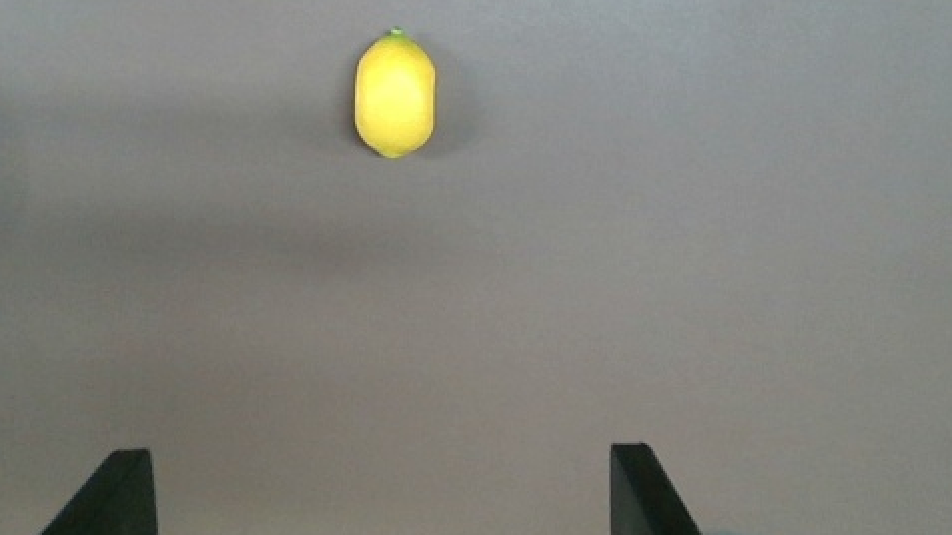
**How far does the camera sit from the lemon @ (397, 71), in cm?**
Approx. 52.8 centimetres.

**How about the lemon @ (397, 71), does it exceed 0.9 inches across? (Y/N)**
Y.

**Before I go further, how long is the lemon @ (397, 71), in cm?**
Approx. 9.1 centimetres.

